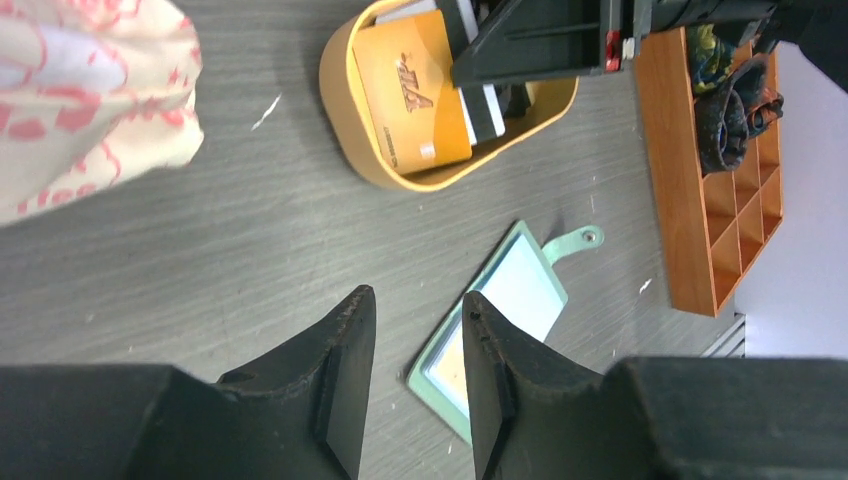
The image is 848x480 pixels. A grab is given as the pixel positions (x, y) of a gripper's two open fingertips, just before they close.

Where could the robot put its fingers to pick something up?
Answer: [[555, 224], [574, 256]]

